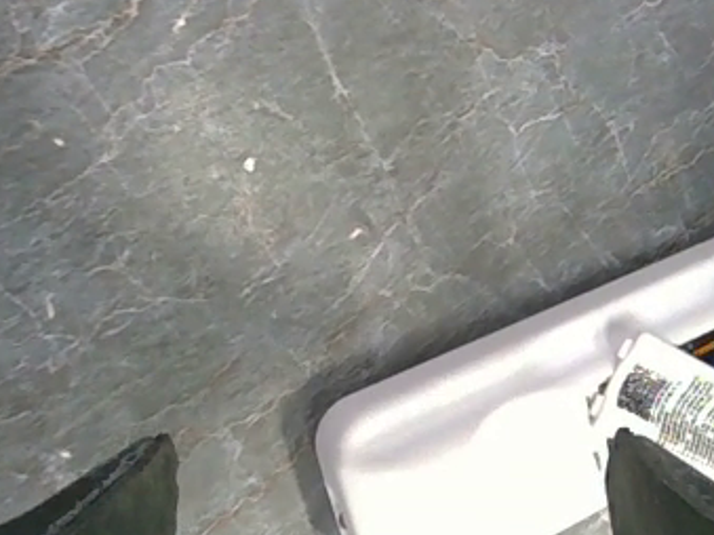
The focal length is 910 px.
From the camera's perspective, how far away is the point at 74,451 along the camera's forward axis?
0.555 ft

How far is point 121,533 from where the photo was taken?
0.376 ft

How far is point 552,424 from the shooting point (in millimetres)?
187

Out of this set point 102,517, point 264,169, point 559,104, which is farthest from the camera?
point 559,104

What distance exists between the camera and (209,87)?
16.9 centimetres

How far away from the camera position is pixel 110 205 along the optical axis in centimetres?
16.5

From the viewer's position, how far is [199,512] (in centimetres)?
18.1

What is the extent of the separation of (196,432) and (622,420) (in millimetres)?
90

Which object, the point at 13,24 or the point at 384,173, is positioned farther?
the point at 384,173

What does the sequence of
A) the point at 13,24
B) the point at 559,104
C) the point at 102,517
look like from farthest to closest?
the point at 559,104
the point at 13,24
the point at 102,517

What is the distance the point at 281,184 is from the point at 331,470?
2.25 inches

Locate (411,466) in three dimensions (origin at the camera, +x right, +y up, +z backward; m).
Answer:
(0.011, -0.040, -0.179)

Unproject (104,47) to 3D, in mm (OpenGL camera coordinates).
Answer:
(-43, 37, -160)

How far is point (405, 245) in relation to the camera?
0.624ft

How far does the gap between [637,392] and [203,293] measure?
0.310 feet

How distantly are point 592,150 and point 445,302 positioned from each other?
0.162ft

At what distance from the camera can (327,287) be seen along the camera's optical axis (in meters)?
0.185

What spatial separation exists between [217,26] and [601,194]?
95 mm

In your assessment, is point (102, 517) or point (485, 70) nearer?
point (102, 517)

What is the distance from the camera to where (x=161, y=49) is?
0.164m

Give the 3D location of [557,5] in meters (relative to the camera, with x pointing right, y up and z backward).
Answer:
(0.043, 0.056, -0.196)

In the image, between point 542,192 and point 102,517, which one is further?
point 542,192

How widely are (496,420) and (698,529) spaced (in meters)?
0.083
